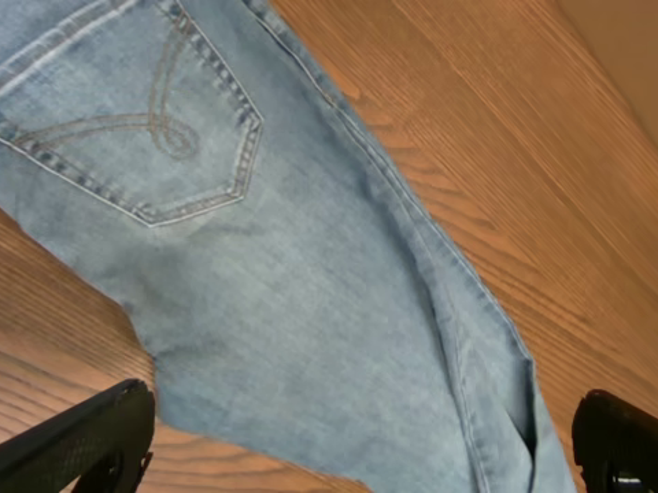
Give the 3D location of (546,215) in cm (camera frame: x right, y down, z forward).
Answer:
(23.5, -3.3, 46.1)

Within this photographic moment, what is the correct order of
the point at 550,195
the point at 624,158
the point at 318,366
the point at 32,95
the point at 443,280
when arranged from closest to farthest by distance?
1. the point at 32,95
2. the point at 318,366
3. the point at 443,280
4. the point at 550,195
5. the point at 624,158

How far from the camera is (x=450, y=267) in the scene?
1.352 feet

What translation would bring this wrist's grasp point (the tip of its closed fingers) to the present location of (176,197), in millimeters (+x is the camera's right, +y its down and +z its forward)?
(-113, -68, 225)

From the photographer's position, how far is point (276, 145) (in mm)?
346

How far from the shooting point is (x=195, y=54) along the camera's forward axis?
323 millimetres

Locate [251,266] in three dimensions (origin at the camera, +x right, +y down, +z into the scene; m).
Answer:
(-0.057, 0.015, 0.340)

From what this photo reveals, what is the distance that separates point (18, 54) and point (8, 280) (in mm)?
137

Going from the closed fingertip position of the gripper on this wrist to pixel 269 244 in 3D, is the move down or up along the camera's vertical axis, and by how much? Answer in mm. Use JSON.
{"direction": "up", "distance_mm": 36}

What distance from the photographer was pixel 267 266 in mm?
344

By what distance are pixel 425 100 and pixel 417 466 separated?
33.4 centimetres

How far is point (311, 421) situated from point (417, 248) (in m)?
0.171

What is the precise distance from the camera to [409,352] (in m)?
0.394

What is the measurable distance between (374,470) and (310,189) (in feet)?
0.812

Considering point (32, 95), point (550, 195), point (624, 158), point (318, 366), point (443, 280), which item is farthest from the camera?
point (624, 158)

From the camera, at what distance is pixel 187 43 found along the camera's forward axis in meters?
0.321

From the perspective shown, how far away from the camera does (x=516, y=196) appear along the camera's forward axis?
1.452ft

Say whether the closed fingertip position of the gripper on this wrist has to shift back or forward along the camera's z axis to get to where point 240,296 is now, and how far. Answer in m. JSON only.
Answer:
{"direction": "forward", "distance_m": 0.242}

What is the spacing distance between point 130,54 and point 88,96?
40 millimetres

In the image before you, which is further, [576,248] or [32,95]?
[576,248]

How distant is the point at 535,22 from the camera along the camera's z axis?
1.480 ft

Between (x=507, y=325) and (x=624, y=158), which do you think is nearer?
(x=507, y=325)

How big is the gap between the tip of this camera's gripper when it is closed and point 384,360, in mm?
300

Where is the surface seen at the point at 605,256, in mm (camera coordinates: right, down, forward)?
(328, 12, 500)

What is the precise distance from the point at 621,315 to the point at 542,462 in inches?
8.03

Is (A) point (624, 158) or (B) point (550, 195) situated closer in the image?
(B) point (550, 195)

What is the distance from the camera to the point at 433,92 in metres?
0.403
